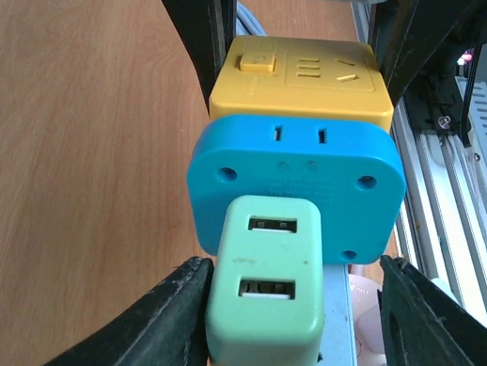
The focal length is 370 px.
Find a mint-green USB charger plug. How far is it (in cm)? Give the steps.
Pixel: (265, 287)
Edges: (212, 286), (322, 286)
Size in the image = 322 - 212 = 110 px
Actual size ~ 2.5 cm
Distance from the camera = focal length * actual size / size in the image = 370 * 2.5 / 110 = 8.4 cm
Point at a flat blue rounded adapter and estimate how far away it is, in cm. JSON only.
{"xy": [296, 179], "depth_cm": 10.4}
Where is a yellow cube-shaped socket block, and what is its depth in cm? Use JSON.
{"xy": [298, 80], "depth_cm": 12.6}
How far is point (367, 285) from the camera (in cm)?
27.8
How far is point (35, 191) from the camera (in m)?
0.283
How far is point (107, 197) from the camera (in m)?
0.294
